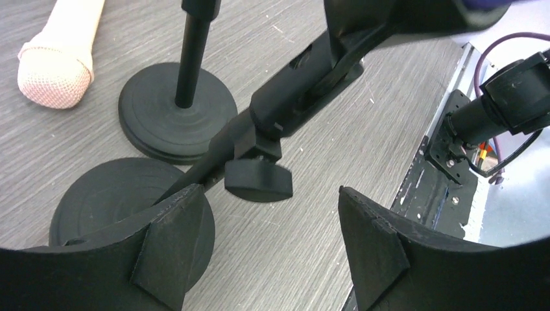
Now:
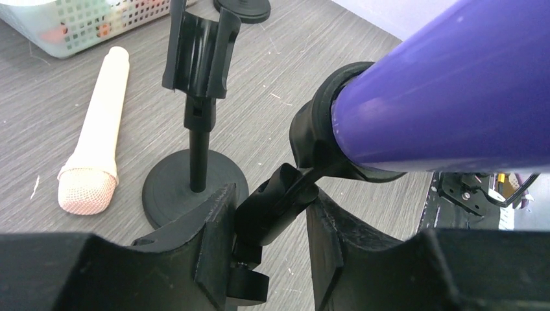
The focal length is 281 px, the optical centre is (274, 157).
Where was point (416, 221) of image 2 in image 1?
[399, 179]
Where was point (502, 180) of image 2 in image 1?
[483, 157]
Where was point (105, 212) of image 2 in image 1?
[74, 110]
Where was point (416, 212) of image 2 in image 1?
[401, 170]
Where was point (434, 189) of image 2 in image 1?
[421, 153]
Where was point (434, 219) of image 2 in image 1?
[416, 180]
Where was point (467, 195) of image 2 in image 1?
[451, 162]
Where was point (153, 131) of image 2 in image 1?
[138, 36]
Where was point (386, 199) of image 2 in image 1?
[375, 153]
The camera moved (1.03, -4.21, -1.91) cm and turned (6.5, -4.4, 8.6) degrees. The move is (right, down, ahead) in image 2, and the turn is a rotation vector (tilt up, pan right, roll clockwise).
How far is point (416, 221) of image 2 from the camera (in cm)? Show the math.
In image 1: (399, 179)
Lens distortion: small
Corrected for the turn = (399, 179) rotated by (-6.5, 4.4, -8.6) degrees = (432, 191)
Disparity in y = 191 - 221 = -30 px
Pixels from centre = 191 - 157 = 34 px
Depth = (focal length * move down - pixels from centre * move ahead) / disparity = (281 * (-4.21) - 34 * (-1.91)) / (-30) = (-1183.01 - (-64.94)) / (-30) = -1118.07 / (-30) = 37.3 cm
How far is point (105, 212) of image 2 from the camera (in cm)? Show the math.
In image 1: (74, 110)
Lens distortion: small
Corrected for the turn = (74, 110) rotated by (-6.5, 4.4, -8.6) degrees = (104, 171)
Disparity in y = 171 - 212 = -41 px
Pixels from centre = 171 - 157 = 14 px
Depth = (focal length * move down - pixels from centre * move ahead) / disparity = (281 * (-4.21) - 14 * (-1.91)) / (-41) = (-1183.01 - (-26.74)) / (-41) = -1156.27 / (-41) = 28.2 cm
